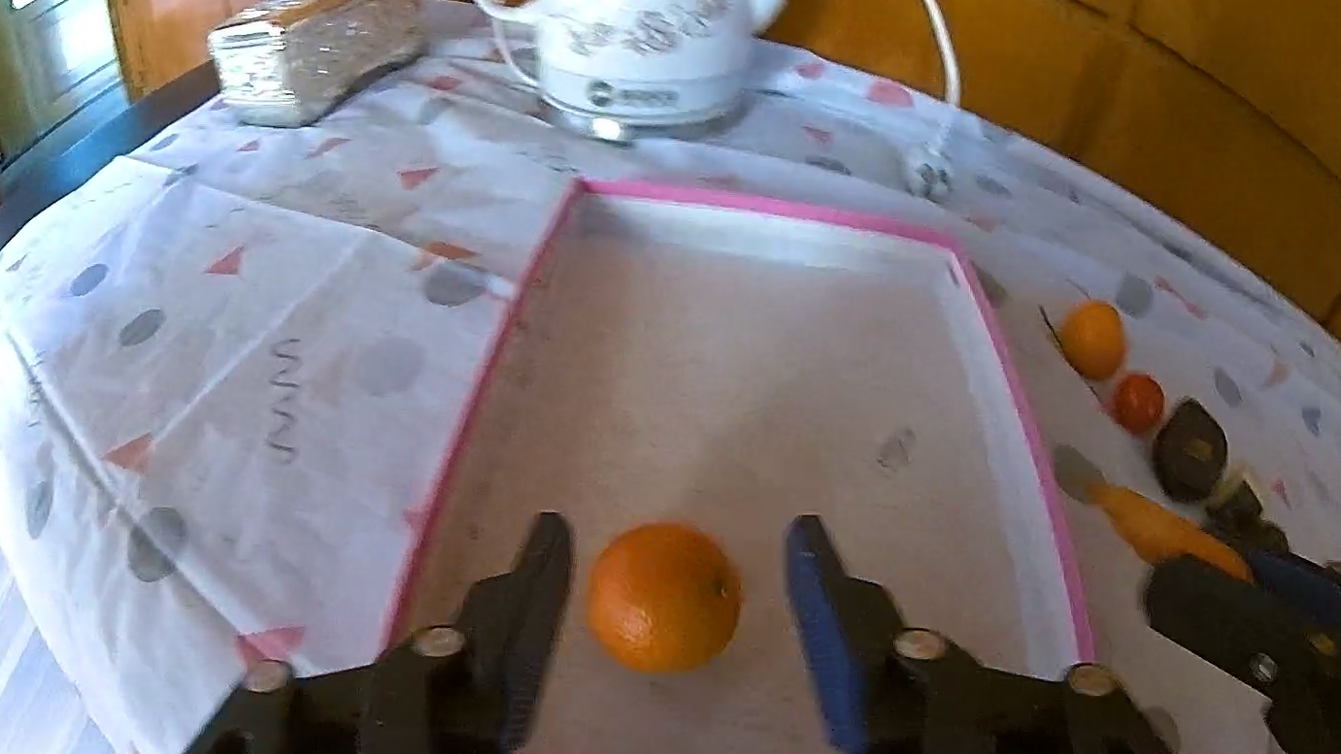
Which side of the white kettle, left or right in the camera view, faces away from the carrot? left
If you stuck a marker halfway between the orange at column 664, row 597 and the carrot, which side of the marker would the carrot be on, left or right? right
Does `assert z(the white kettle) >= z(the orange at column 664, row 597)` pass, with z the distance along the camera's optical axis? yes
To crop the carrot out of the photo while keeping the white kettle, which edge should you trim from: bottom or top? bottom
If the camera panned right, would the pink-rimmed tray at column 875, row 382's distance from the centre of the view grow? no
